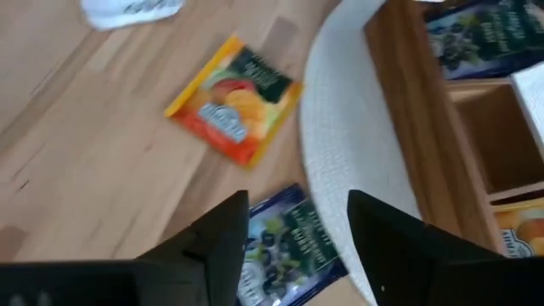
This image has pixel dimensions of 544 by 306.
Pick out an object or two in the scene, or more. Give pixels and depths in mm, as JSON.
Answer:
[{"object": "dark navy sachet", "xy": [285, 250], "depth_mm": 174}]

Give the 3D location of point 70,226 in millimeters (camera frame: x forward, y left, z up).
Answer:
(144, 109, -39)

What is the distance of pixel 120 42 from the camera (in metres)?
0.177

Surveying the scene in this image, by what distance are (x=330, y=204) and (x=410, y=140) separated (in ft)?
0.262

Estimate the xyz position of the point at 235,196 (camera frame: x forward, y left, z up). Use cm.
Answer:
(9.7, 1.5, -1.5)

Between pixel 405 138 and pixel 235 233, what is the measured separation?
17.3 centimetres

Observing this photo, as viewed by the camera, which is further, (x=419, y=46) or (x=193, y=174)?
(x=419, y=46)

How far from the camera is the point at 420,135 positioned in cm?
19.9

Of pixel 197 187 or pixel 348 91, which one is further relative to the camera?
pixel 348 91

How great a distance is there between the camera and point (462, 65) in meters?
0.206

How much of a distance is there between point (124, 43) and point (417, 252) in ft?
0.651

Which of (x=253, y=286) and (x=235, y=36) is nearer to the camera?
(x=253, y=286)

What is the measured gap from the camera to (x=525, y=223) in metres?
0.191

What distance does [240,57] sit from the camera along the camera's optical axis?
19.9 cm

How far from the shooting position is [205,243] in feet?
0.211

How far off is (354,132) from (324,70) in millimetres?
55

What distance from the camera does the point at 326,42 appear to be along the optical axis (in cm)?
22.6

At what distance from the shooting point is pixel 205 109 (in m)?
0.181
